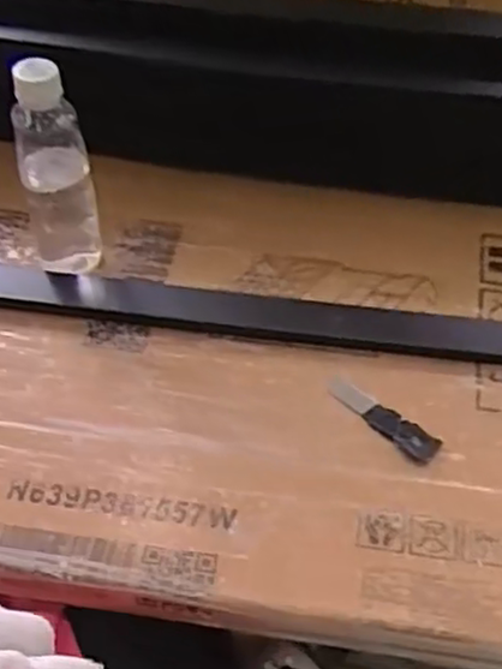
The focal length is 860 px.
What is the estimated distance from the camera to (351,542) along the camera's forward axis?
56.5 cm

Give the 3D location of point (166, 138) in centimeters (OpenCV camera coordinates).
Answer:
(-7.4, -16.9, 76.3)

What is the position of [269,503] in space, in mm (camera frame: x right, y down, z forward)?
(13, 117, 584)

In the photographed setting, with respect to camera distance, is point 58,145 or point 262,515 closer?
point 262,515

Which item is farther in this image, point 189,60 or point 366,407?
point 189,60

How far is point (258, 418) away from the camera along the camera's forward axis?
2.060 feet

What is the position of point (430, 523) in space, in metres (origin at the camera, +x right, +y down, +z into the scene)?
(0.123, 0.129, 0.577)

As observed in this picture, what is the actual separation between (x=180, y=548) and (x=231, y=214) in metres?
0.31

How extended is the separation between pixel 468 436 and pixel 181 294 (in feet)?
0.81

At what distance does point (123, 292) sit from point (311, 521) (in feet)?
0.79

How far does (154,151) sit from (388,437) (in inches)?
13.36

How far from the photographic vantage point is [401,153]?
74.1cm

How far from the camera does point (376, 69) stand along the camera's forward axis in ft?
2.25

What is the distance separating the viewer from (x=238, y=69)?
2.333 ft

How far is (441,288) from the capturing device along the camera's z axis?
70.8 centimetres

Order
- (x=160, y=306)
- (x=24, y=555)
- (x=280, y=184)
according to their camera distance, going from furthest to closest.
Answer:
(x=280, y=184) > (x=160, y=306) > (x=24, y=555)

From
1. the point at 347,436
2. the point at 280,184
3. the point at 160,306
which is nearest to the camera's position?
the point at 347,436

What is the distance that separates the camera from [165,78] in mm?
723

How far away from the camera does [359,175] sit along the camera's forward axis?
765 millimetres

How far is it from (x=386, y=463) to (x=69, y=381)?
242mm

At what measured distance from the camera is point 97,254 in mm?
705

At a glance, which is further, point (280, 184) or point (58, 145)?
point (280, 184)

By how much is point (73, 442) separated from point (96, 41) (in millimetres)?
322
